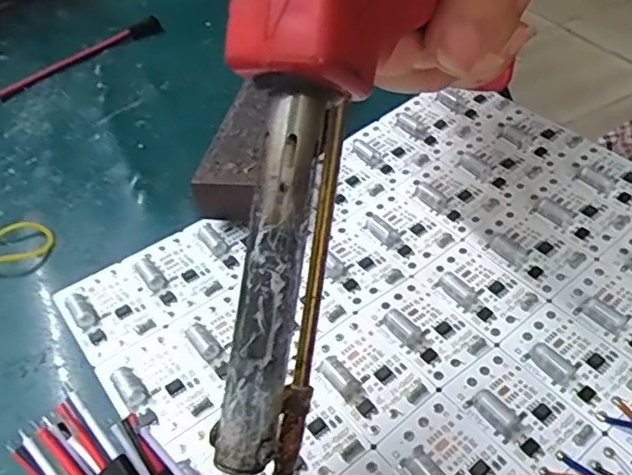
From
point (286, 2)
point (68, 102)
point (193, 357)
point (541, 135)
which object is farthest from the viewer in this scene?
point (68, 102)

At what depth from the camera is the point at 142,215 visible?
25.2 centimetres

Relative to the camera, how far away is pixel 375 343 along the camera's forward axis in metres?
0.189

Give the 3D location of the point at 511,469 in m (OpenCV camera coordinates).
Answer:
(0.052, 0.062, 0.153)

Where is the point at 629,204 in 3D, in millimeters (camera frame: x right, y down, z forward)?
(118, -13, 211)

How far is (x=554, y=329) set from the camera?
0.182 m

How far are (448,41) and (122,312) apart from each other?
140 mm

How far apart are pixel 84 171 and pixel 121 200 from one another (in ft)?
0.108

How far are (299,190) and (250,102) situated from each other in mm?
135

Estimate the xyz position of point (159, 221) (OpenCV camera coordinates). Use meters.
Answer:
(-0.063, -0.007, 0.248)

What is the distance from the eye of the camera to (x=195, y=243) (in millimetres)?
233

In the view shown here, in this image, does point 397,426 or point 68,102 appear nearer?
point 397,426

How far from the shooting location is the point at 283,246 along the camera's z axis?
13.0cm

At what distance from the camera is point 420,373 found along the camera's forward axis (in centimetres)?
17.8

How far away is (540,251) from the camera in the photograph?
8.03 inches

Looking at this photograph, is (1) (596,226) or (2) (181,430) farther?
(1) (596,226)

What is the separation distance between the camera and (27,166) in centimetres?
28.9

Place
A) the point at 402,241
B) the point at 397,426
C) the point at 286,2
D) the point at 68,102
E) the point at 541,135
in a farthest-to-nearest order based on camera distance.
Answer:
the point at 68,102 → the point at 541,135 → the point at 402,241 → the point at 397,426 → the point at 286,2

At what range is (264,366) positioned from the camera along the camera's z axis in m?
0.130

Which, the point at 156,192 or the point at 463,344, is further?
the point at 156,192

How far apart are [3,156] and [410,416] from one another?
0.234 meters

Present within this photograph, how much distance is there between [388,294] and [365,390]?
3.8 cm

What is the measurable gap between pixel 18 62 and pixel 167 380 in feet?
0.869
